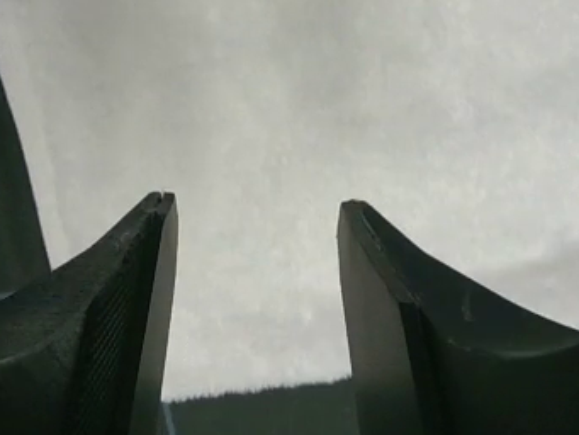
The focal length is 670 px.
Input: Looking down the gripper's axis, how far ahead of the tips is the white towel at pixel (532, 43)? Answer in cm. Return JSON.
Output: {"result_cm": 8.6}
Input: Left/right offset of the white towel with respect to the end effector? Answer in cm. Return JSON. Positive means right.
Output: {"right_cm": 9.3}
